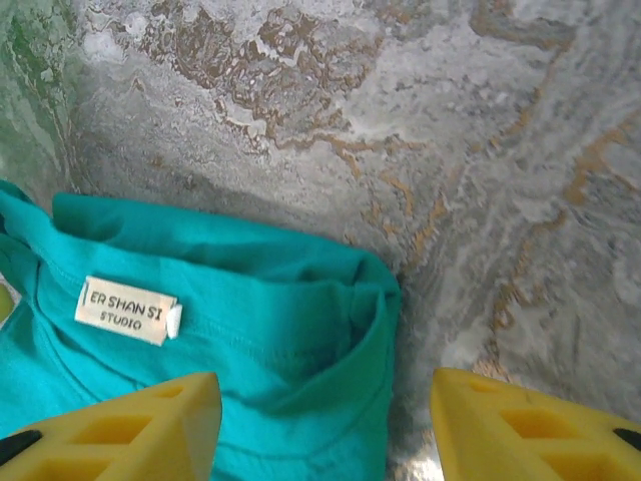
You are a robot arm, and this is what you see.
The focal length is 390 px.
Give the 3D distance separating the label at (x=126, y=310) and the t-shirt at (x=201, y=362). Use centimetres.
The actual distance between the label at (x=126, y=310) and the t-shirt at (x=201, y=362) is close to 3.4 cm.

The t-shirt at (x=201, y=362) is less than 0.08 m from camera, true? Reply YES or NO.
NO

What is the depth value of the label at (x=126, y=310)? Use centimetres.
The z-distance from the camera to the label at (x=126, y=310) is 13.4 cm.

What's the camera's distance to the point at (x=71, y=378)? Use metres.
Measured from the camera, the point at (x=71, y=378) is 0.149 m away.

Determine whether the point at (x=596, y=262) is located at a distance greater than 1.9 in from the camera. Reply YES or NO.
YES

